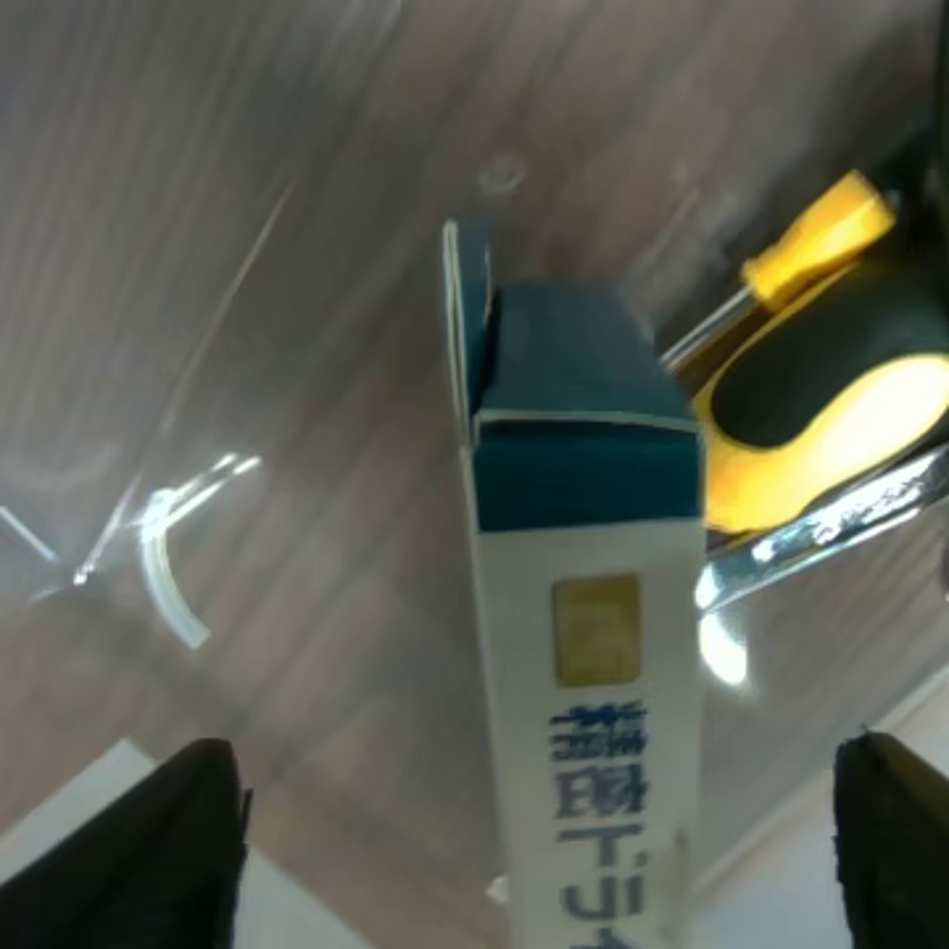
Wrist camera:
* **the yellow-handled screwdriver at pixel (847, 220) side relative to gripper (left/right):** right
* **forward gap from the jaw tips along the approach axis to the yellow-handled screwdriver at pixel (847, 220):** 6.3 centimeters
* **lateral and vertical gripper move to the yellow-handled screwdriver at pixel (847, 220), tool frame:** right: 4.2 centimeters / up: 5.0 centimeters
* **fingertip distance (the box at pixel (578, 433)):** 4.3 centimeters
